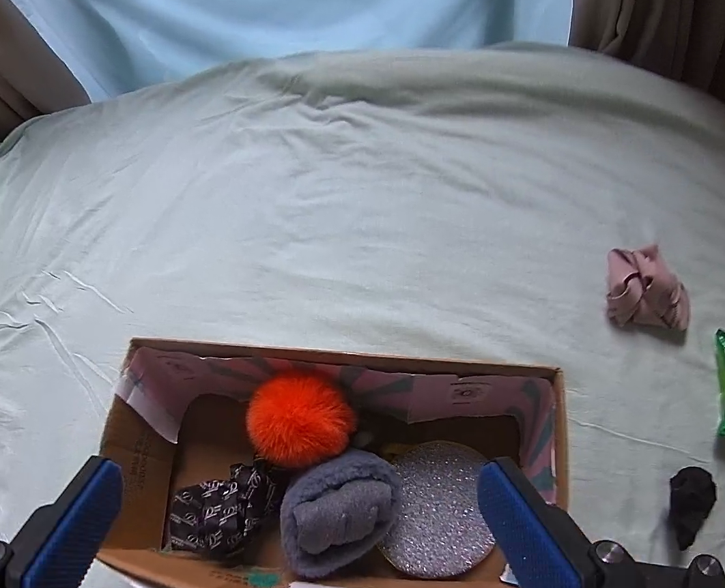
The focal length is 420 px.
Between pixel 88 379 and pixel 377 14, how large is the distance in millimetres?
854

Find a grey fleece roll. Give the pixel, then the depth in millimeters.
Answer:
(338, 515), 232 millimeters

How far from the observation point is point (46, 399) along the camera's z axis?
37.1 cm

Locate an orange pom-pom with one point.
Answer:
(301,419)

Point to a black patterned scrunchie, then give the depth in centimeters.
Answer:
(222, 511), 25.4 centimeters

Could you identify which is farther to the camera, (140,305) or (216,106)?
(216,106)

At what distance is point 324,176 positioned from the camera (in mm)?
483

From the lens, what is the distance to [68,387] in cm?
37.6

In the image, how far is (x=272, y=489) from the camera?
0.282 metres

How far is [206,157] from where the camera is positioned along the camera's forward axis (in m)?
0.535

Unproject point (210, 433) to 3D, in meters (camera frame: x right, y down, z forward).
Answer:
(-0.132, 0.122, 0.335)

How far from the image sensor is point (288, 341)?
0.380m

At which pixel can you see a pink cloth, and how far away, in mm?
(647, 290), 329 mm

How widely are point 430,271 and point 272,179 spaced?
0.229m

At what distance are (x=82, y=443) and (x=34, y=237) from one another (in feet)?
1.302

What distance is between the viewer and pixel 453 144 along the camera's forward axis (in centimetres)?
48.6

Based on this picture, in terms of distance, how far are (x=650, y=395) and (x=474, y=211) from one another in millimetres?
257

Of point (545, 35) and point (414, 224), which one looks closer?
point (414, 224)

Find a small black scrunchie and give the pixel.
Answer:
[693,501]

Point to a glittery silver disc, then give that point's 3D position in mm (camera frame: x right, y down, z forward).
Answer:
(441, 511), at (64, 158, 277)

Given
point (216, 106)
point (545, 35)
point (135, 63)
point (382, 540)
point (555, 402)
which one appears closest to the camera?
point (555, 402)

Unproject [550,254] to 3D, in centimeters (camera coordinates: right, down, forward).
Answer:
(19.3, -4.4, 39.7)

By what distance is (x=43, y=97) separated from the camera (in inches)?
28.64
